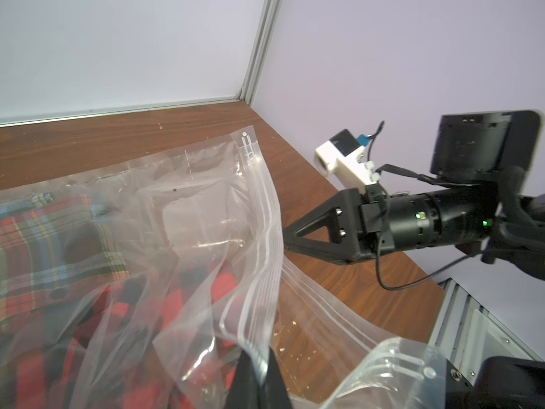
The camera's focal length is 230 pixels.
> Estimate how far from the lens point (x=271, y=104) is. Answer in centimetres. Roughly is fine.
69 centimetres.
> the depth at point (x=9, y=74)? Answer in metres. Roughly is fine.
0.33 metres.
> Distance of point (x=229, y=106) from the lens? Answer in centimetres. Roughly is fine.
65 centimetres.
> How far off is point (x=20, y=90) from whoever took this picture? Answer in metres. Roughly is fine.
0.35 metres.
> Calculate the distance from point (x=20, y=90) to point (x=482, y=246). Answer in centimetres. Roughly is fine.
66 centimetres.
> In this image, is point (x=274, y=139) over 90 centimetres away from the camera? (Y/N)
N.
